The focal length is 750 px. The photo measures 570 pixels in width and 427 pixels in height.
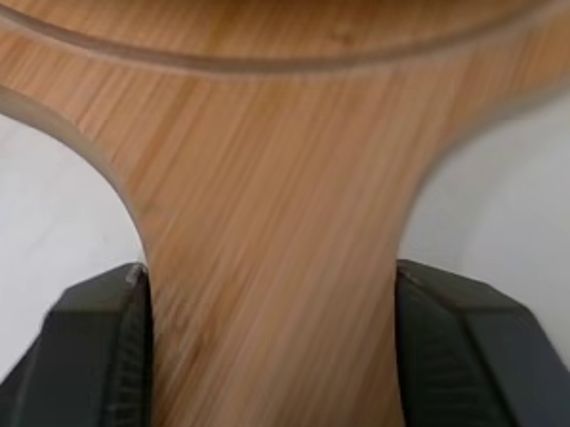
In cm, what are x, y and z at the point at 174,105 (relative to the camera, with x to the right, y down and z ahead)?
(-1.6, -1.6, 10.8)

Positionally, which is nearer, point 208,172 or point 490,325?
point 490,325

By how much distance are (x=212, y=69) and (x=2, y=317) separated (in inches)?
1.90

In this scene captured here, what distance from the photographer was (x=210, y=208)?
102mm

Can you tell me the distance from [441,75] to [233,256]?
4.2 cm

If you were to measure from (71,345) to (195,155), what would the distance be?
0.137 feet

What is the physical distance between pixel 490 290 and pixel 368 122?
0.108 ft

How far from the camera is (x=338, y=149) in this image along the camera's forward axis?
0.350 feet

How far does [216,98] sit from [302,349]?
39 mm

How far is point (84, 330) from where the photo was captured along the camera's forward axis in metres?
0.072

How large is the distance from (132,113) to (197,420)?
0.147ft

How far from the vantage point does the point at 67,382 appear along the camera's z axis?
0.218ft

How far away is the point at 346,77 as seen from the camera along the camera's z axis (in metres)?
0.111

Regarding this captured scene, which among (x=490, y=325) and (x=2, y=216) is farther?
(x=2, y=216)

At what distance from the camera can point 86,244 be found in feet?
0.379

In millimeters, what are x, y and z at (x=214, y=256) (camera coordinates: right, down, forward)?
(-10, 6, 99)

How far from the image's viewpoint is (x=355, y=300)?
0.321ft

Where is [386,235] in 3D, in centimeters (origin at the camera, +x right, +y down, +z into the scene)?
(1.3, 0.3, 10.3)

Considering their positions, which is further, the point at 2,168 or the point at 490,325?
the point at 2,168

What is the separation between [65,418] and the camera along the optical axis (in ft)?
0.208

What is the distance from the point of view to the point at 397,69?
112 mm
